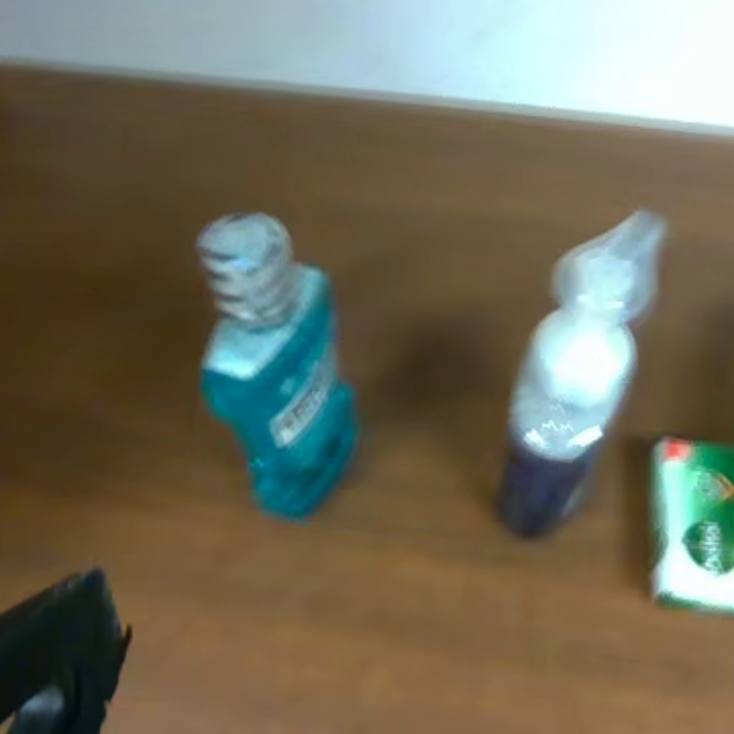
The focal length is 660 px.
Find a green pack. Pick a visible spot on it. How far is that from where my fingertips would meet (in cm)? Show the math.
Where the fingertips would meet: at (440, 602), depth: about 9.5 cm
Green pack: at (708, 486), depth: about 34.7 cm
Ahead = object depth - fingertip depth = 34.7 - 9.5 = 25.2 cm
Right of the fingertips: about 13.8 cm
Down from the fingertips: about 2.8 cm
Straight-line distance = sqrt(ahead^2 + right^2 + down^2) = sqrt(25.2^2 + 13.8^2 + 2.8^2) = 28.9 cm
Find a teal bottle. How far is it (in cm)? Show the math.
Location: (276, 390)
Edges: (203, 380), (334, 351)
Span in pixels = sqrt((334 - 203)^2 + (380 - 351)^2) = 134 px
True span: about 6.0 cm
Depth = focal length * true span / span in pixels = 660 * 6.0 / 134 = 29.6 cm
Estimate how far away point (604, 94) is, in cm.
57.8
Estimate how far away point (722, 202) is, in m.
0.528
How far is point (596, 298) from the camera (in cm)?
25.6
